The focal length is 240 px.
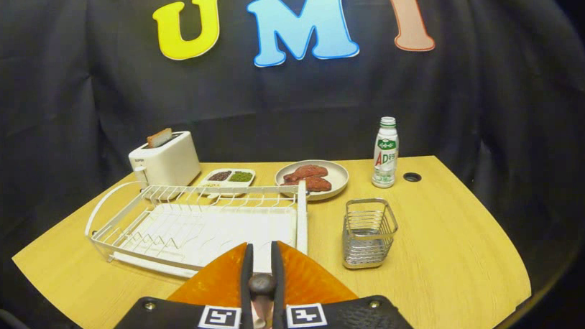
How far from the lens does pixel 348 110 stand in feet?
2.441

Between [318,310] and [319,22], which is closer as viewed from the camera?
[318,310]

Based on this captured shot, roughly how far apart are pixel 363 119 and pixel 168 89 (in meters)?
0.737

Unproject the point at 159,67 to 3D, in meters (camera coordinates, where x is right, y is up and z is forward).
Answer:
(-0.518, 0.440, 0.745)

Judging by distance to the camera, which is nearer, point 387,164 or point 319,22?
point 387,164

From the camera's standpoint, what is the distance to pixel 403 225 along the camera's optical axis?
17.24 inches

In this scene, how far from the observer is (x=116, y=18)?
2.072ft

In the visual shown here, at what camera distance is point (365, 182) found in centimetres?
65.0

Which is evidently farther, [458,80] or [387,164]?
[458,80]

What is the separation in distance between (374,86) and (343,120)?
0.170 m

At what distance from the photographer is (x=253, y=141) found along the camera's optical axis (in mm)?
838

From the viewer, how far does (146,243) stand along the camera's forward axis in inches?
15.79

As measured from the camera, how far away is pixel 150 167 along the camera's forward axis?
53.5 cm

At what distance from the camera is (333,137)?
789mm

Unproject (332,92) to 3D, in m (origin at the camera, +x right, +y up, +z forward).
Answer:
(0.135, 0.266, 0.728)

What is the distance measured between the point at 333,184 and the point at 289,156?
25.8 centimetres

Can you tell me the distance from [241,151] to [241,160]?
0.043m
